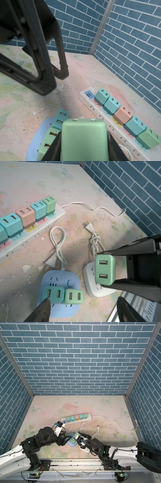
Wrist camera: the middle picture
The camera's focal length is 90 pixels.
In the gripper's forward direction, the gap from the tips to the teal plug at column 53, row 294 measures 0.059 m.
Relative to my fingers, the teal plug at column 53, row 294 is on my left.
